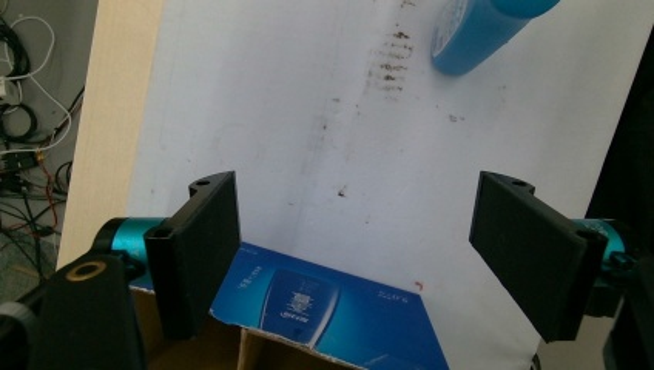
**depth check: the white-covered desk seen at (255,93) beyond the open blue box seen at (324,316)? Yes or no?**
Yes

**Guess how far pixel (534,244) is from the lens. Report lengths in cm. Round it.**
Approx. 8 cm

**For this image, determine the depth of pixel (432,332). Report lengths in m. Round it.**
Approx. 0.30 m

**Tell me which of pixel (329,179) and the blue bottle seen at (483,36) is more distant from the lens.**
Pixel (329,179)

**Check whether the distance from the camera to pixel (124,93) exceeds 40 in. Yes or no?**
No

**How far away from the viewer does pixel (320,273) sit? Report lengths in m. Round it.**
Approx. 0.36 m

